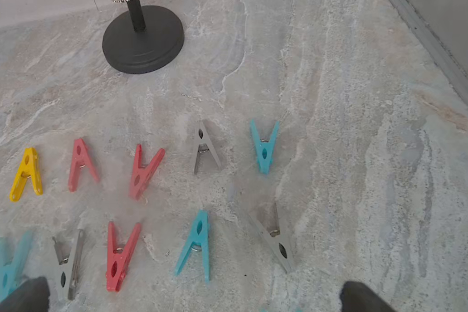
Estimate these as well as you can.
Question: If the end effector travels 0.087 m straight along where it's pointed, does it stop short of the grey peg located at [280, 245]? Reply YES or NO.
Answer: YES

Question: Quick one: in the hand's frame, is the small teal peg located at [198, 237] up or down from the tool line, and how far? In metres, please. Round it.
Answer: down: 0.12 m

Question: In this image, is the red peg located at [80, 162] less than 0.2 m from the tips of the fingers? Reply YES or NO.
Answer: NO

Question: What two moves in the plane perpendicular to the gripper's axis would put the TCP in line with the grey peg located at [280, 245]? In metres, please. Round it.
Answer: right: 0.07 m, then down: 0.12 m

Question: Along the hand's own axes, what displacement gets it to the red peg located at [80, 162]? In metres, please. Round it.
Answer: left: 0.12 m, then down: 0.10 m, then forward: 0.21 m

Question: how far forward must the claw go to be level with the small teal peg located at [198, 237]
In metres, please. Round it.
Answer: 0.13 m

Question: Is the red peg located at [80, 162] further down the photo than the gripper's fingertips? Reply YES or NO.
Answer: NO

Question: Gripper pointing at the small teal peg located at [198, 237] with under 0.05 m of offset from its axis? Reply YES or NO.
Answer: NO

